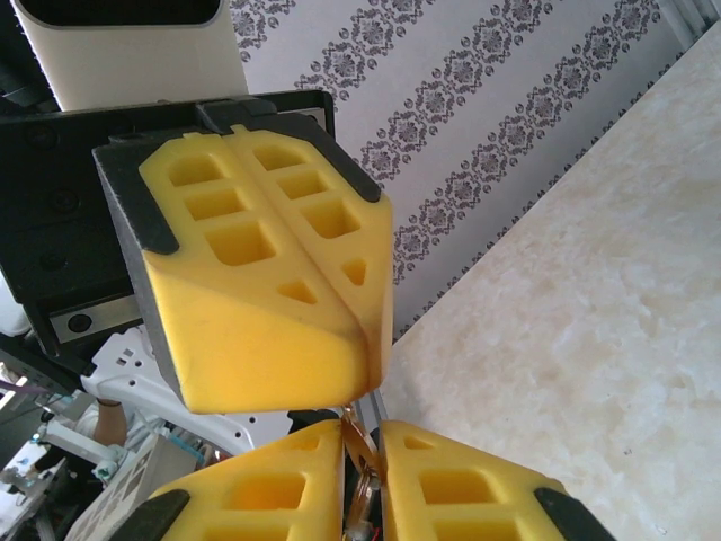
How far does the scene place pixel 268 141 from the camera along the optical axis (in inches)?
4.04

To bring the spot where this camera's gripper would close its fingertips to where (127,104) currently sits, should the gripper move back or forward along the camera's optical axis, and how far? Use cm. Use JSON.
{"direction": "forward", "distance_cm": 2.6}

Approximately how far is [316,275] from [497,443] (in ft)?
1.372

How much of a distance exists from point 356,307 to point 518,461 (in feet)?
1.294

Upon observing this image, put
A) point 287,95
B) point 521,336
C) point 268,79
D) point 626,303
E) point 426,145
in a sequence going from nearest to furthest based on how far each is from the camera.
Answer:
point 287,95, point 626,303, point 521,336, point 268,79, point 426,145

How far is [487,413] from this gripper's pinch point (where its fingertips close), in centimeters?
41.3

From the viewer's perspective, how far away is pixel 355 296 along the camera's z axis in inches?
2.93

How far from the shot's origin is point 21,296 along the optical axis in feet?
0.364

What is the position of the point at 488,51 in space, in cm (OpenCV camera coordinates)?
(19.1, -33.6, 65.9)

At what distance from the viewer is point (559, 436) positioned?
0.387 metres

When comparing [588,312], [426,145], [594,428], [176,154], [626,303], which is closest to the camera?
[176,154]

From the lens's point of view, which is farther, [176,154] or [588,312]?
[588,312]

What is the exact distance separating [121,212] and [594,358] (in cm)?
43.3

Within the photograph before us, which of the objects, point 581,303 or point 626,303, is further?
point 581,303

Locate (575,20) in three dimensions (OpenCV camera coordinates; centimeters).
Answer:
(32.4, -38.4, 66.1)

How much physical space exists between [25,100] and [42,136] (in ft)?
0.250

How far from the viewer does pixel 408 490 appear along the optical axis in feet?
0.210

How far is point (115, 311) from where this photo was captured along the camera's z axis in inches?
5.20

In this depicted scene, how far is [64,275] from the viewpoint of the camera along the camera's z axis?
0.375ft

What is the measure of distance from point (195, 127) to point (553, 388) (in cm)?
41.2

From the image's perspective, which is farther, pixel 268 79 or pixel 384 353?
pixel 268 79

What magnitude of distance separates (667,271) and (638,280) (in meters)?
0.026

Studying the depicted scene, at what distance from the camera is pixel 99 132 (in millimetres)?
105

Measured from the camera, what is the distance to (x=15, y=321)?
356 millimetres

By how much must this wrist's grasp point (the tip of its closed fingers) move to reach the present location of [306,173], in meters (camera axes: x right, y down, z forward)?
(-0.012, -0.058, 0.004)

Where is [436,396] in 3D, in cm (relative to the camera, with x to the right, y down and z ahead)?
(9.4, 15.0, 55.0)

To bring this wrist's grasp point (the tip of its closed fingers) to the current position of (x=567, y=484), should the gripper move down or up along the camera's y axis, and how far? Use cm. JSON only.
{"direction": "down", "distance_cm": 13.3}
